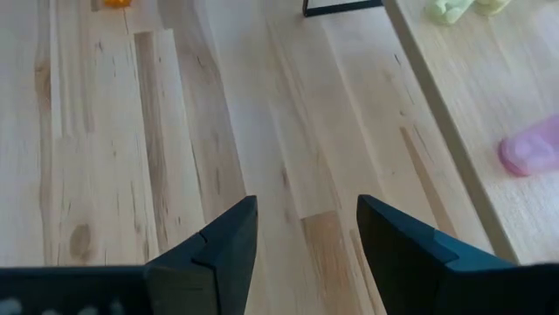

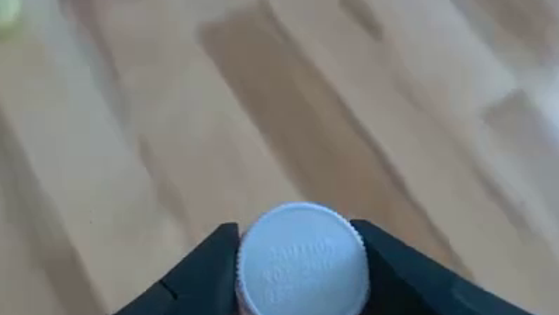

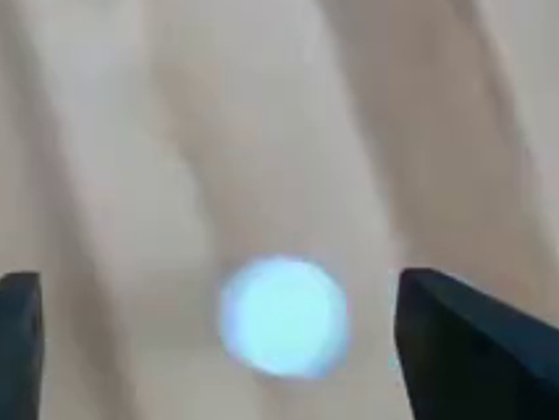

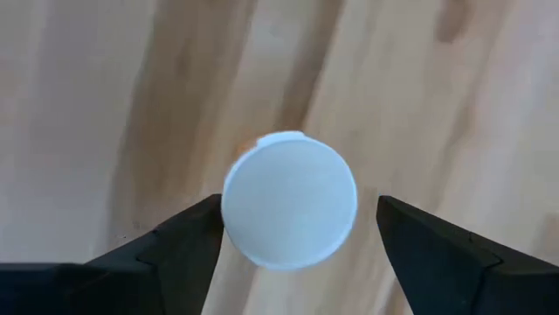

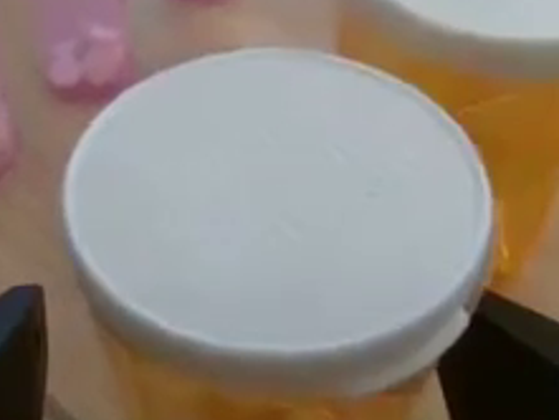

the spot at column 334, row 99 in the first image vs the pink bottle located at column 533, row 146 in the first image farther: The spot at column 334, row 99 in the first image.
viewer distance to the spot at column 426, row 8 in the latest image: 11.2 cm.
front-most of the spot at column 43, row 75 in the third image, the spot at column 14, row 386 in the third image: The spot at column 14, row 386 in the third image.
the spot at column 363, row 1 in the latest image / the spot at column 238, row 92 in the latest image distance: 3.1 cm.
